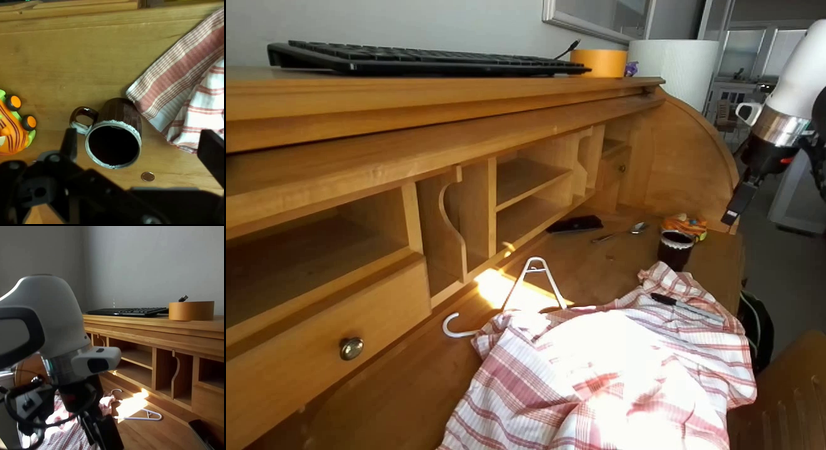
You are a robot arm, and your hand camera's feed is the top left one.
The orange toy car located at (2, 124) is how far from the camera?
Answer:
It's roughly 0.353m from the lens.
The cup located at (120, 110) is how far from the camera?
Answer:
It's roughly 0.305m from the lens.
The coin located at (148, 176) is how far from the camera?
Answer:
It's roughly 0.434m from the lens.
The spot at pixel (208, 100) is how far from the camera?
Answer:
It's roughly 0.301m from the lens.
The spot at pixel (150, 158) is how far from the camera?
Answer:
It's roughly 0.412m from the lens.
